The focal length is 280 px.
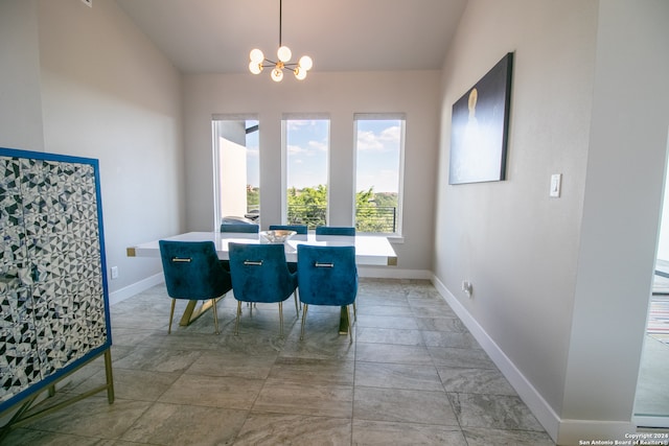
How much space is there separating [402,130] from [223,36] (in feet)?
8.46

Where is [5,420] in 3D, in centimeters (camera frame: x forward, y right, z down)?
(149, -173, 104)

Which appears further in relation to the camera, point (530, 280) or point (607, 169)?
point (530, 280)

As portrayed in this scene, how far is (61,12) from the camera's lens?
249 cm

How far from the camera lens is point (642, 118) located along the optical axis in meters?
1.28

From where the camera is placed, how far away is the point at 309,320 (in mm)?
2779

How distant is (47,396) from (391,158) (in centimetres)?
403

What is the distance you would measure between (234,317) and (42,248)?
1798 millimetres

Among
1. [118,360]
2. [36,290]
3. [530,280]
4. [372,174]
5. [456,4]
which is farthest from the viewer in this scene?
[372,174]

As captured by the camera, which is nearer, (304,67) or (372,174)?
(304,67)

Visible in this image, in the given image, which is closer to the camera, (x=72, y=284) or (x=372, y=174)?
(x=72, y=284)

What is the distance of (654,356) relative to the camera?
2.08m

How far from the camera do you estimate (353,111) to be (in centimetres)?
394

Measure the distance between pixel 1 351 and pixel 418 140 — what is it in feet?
13.5

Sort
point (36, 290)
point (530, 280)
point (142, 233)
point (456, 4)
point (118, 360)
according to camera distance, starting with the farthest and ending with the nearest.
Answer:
point (142, 233), point (456, 4), point (118, 360), point (530, 280), point (36, 290)

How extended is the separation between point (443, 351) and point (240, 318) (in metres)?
1.89

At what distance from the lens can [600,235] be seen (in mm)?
1325

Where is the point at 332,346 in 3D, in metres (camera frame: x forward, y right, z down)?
(2.30, -0.01, 1.00)

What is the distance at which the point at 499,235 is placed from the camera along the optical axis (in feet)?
6.91

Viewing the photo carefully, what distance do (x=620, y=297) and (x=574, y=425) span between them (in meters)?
0.70

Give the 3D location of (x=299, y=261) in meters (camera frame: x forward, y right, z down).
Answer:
(2.23, -0.28, 0.31)

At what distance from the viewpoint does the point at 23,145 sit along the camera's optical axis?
5.13 ft

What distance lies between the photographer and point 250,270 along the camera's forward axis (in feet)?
7.45
